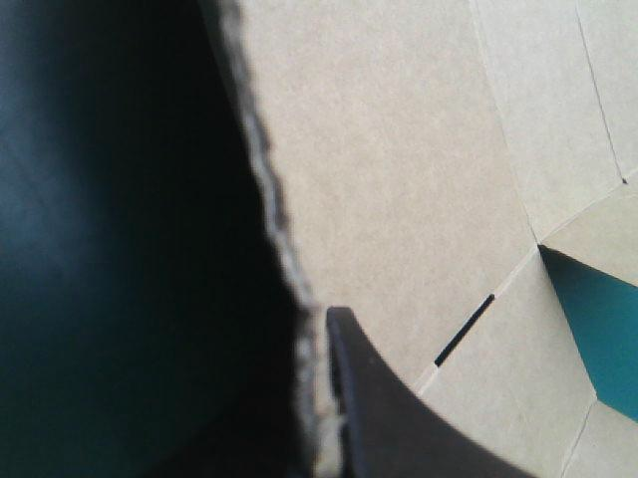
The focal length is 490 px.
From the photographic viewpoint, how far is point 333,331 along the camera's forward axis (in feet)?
0.337

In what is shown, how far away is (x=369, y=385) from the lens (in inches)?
3.20

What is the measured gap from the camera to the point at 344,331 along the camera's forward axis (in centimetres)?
10.2

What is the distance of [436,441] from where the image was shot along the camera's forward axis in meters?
0.065

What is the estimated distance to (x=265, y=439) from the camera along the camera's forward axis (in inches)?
2.63

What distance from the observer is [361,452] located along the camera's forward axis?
6.3 centimetres

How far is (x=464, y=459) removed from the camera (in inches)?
2.38

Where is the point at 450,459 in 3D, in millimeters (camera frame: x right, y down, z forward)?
(16, 30, 61)

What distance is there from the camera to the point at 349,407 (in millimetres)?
76

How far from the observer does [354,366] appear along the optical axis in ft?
0.288
